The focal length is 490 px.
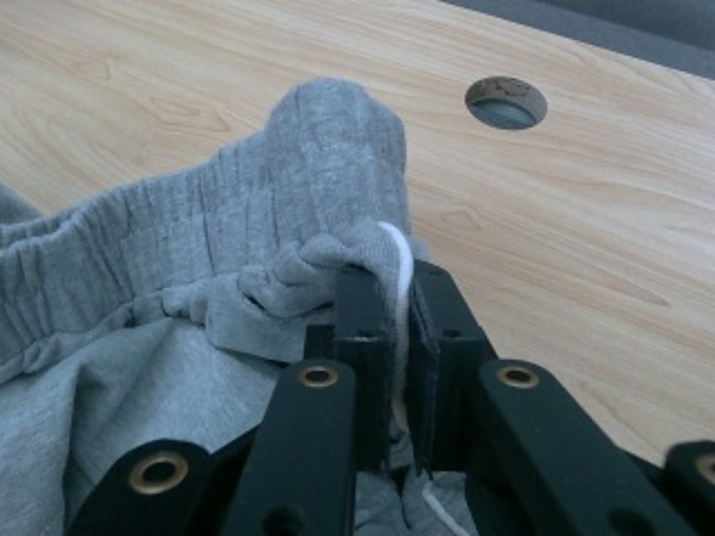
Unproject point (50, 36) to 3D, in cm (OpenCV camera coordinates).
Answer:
(-21.7, -16.4, 33.5)

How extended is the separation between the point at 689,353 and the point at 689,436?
0.122 ft

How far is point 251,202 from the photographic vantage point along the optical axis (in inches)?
6.66

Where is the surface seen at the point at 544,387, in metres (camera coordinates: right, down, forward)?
(0.027, 0.017, 0.070)

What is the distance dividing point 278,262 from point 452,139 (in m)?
0.175

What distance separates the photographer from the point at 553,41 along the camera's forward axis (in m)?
0.334

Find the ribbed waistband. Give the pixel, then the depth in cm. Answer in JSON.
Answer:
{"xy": [320, 188], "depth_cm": 13.5}

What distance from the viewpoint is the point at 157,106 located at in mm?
297

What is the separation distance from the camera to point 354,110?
14.3 cm

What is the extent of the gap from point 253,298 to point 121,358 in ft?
0.176

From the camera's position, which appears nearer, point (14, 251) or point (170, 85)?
point (14, 251)

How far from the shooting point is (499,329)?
0.219 meters

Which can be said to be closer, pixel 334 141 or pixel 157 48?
pixel 334 141

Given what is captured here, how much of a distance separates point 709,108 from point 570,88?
0.082m

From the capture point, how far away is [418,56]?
0.324 m

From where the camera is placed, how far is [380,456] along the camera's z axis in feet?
0.260

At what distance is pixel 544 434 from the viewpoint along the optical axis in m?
0.060

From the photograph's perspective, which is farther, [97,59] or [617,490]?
[97,59]

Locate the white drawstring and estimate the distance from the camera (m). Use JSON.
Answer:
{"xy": [403, 271], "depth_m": 0.102}
